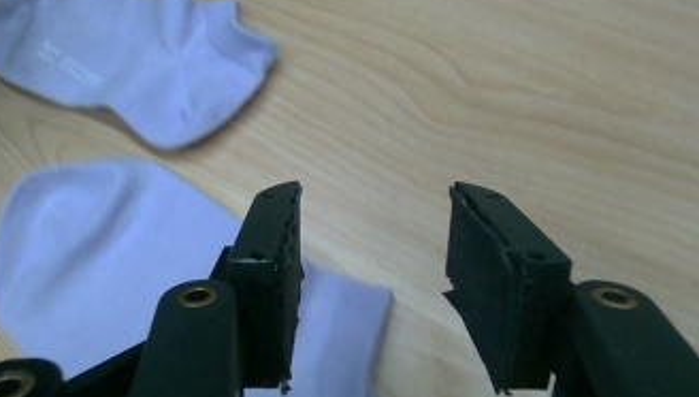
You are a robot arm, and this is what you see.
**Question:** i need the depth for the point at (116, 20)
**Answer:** Approx. 9.8 inches.

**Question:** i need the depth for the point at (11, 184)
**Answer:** Approx. 7.9 inches.

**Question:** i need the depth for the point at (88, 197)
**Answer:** Approx. 7.6 inches.

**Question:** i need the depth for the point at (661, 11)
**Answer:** Approx. 8.1 inches.

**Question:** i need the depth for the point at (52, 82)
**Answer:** Approx. 8.7 inches.

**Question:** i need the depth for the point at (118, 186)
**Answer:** Approx. 7.6 inches.

